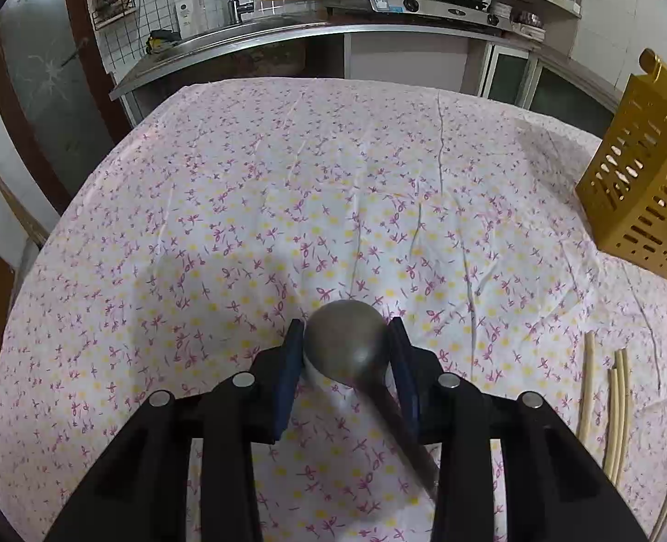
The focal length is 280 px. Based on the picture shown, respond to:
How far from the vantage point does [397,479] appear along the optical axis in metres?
0.089

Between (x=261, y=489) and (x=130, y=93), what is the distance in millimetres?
761

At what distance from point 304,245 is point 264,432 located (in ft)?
0.329

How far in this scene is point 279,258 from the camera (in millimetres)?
145

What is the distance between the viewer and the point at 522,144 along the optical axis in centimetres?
20.6

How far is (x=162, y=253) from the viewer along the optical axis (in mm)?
147

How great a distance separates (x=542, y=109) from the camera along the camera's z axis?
0.882 meters

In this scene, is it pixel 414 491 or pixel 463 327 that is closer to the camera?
pixel 414 491

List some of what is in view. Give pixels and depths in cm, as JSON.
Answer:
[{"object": "ladle", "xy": [346, 337], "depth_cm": 10.9}]

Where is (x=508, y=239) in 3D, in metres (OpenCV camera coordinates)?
(0.105, -0.018, 0.148)

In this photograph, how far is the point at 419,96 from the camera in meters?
0.251

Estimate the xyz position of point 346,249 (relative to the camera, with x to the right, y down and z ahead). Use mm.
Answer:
(7, -11, 147)

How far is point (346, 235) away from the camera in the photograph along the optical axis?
15.2 centimetres

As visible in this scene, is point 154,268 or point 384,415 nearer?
point 384,415

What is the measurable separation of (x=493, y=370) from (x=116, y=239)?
23.9 cm

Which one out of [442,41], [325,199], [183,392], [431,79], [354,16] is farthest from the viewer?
[431,79]

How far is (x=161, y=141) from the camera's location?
0.215 metres

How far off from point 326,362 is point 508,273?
10.8 centimetres
